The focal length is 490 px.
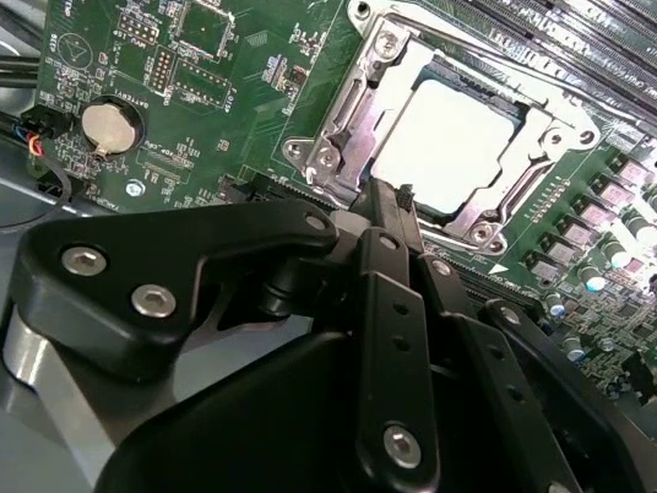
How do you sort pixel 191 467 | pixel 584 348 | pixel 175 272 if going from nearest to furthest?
pixel 191 467 < pixel 175 272 < pixel 584 348

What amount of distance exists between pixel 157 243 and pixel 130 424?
0.03 metres

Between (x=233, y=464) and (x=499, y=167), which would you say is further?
(x=499, y=167)

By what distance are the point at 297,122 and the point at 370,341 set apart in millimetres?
122

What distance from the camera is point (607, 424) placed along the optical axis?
0.09 m

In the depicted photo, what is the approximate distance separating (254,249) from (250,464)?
4.4cm

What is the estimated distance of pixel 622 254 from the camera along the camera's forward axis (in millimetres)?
193

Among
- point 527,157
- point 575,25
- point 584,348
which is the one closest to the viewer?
point 575,25

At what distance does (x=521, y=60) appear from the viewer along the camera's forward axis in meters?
0.16

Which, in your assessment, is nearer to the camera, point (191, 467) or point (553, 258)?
point (191, 467)

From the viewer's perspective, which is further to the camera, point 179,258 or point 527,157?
point 527,157

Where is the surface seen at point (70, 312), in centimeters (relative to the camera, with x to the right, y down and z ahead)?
(-3.5, 0.9, 6.7)

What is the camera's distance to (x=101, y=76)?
0.18m

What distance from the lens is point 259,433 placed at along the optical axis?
2.57 inches

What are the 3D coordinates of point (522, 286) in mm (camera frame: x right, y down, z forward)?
(88, 18, 217)

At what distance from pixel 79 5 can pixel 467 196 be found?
0.15m

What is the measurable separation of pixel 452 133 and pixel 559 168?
0.158ft

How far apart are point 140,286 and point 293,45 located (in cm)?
12.1

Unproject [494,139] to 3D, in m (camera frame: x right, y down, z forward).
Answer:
(0.059, -0.038, 0.171)

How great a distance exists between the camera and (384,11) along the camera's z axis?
0.16 m

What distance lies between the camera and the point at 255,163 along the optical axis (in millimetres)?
193

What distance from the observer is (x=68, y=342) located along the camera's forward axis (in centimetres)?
7.0

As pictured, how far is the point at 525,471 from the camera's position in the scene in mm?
67
